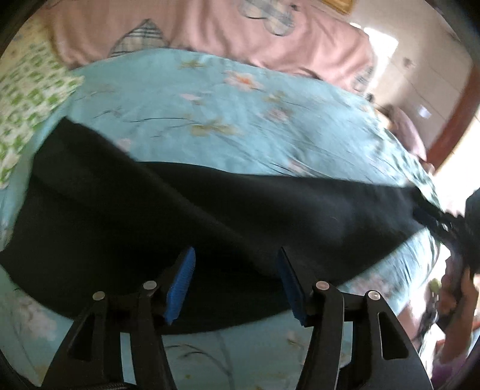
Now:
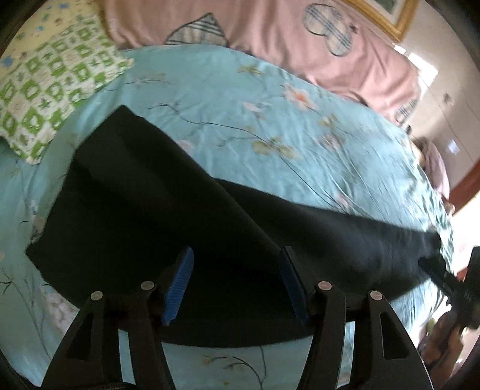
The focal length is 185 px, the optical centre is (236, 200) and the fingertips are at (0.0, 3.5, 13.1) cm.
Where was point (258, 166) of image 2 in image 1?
[194, 148]
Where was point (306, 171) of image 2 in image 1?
[249, 144]
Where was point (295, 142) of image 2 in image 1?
[237, 121]
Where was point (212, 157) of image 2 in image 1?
[150, 148]
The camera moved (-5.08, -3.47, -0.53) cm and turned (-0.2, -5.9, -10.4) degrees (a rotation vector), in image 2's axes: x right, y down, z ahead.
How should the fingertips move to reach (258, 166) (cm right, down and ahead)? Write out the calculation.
Match in image 1: (194, 148)
Lens distortion: small
Corrected for the turn = (194, 148) rotated by (0.2, 5.9, 10.4) degrees = (223, 143)
Parallax in x = 223 - 258 = -35 px
Pixels from centre = 223 - 236 = -13 px
Depth = (focal length · move right - pixels from centre · move ahead) / parallax = (185 · (-5.08) - (-13) · (-0.53)) / (-35) = (-939.8 - 6.89) / (-35) = -946.69 / (-35) = 27.0 cm
Right of the camera = (x - centre x) · depth / focal length = (258 - 236) · 27.0 / 185 = 3.2 cm
Down from the camera = (y - centre y) · depth / focal length = (166 - 200) · 27.0 / 185 = -5.0 cm
Offset = (right, down, depth) - fingertips = (3.2, -5.0, 27.0) - (0.0, 3.5, 13.1) = (3.2, -8.5, 13.9) cm
Is that point where the fingertips would close? no
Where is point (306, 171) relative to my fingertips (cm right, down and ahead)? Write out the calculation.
Match in image 1: (249, 144)
Lens distortion: too large to triangulate
Depth ≈ 29.0 cm
Right of the camera ≈ 11.7 cm
Down from the camera ≈ -4.9 cm
Offset = (right, down, depth) - fingertips = (11.7, -4.9, 29.0) - (0.0, 3.5, 13.1) = (11.7, -8.4, 15.9) cm
Is that point where the fingertips would close? no
